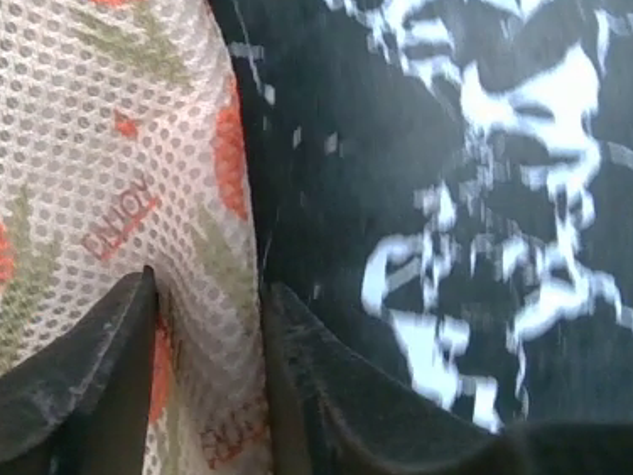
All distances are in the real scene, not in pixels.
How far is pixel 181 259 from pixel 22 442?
0.078 meters

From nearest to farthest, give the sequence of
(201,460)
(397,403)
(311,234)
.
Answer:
(397,403)
(201,460)
(311,234)

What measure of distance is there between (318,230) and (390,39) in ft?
0.155

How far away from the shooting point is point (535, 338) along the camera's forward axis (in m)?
0.188

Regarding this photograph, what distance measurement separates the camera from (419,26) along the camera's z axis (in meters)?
0.151

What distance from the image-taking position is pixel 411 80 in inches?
6.18

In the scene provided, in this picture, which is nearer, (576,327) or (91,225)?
(91,225)

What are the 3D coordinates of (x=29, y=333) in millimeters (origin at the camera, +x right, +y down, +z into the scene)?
(-59, 20, 145)

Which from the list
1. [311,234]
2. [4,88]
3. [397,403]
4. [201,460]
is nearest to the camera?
[397,403]

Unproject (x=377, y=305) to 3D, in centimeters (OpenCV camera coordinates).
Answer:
(1.4, 1.6, 18.4)

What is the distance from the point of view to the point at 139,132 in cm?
13.6

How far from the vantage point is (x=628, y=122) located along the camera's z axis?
162 mm

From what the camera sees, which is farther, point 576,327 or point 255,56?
point 576,327

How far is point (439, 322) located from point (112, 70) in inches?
4.01

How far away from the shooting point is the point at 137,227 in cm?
14.1

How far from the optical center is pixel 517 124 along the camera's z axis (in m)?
0.162

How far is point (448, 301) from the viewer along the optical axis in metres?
0.184

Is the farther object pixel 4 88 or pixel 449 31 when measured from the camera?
pixel 449 31

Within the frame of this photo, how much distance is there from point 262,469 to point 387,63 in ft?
0.287

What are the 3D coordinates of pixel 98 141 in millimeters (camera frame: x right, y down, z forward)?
(-42, -18, 135)

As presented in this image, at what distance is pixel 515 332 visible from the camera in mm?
188

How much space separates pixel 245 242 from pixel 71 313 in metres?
0.039
